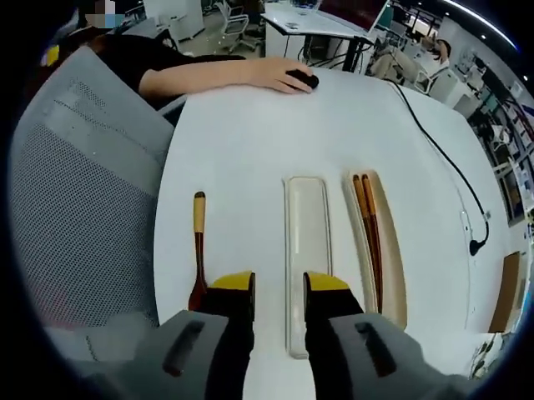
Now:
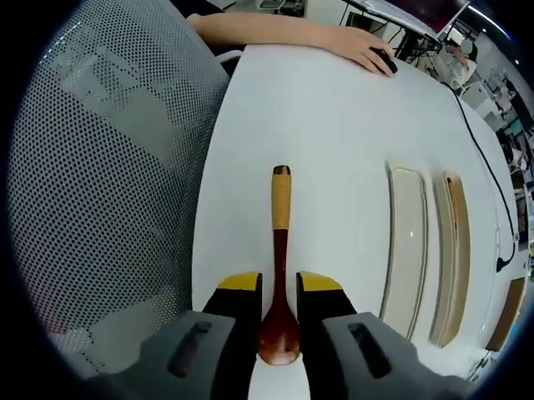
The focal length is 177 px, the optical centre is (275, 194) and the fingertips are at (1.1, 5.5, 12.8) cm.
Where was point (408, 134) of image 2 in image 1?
[315, 144]
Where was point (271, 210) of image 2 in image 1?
[193, 222]
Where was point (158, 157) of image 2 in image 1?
[136, 187]
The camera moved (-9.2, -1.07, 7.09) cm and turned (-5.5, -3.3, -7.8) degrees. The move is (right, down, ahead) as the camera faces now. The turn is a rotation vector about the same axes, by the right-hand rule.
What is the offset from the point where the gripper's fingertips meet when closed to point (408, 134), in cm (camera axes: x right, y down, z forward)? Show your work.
Same point in image 1: (315, 144)
Lens distortion: too large to triangulate
Estimated depth ≈ 17.9 cm
Right of the camera ≈ 17.9 cm
Down from the camera ≈ -8.1 cm
Offset = (right, down, depth) - fingertips = (17.9, -8.1, 17.9) - (1.1, 5.5, 12.8) = (16.8, -13.6, 5.1) cm
Between the fingers? no
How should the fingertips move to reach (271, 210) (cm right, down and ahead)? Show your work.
Same point in image 1: (193, 222)
Lens distortion: too large to triangulate
Estimated depth ≈ 14.2 cm
Right of the camera = (x - centre x) * depth / focal length = (271 - 275) * 14.2 / 177 = -0.3 cm
Down from the camera = (y - centre y) * depth / focal length = (210 - 194) * 14.2 / 177 = 1.3 cm
Offset = (right, down, depth) - fingertips = (-0.3, 1.3, 14.2) - (1.1, 5.5, 12.8) = (-1.4, -4.2, 1.4) cm
Between the fingers? no
